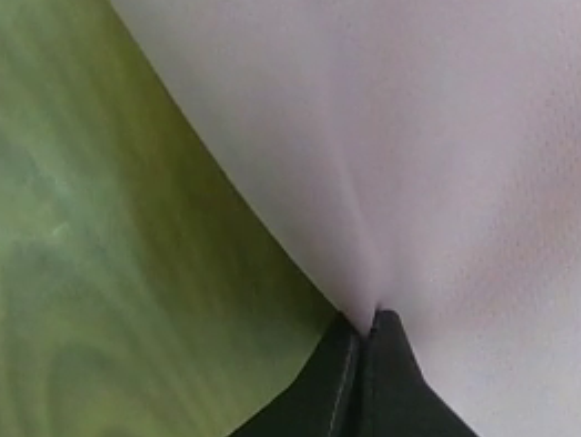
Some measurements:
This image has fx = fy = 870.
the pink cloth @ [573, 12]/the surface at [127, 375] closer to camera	the pink cloth @ [573, 12]
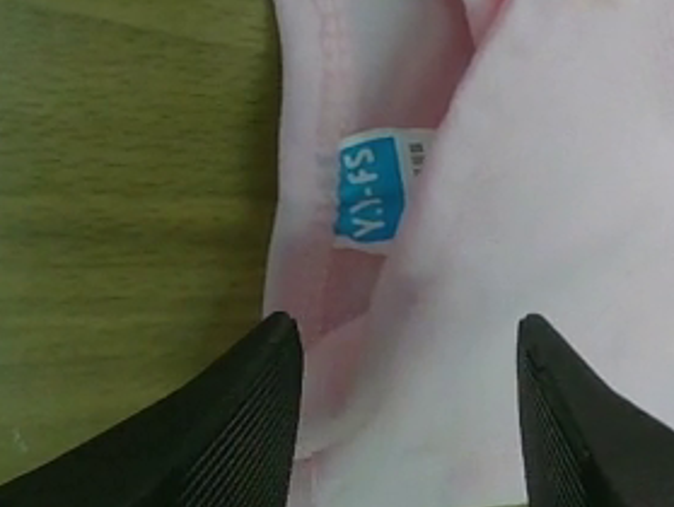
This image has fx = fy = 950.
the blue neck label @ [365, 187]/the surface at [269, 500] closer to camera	the surface at [269, 500]
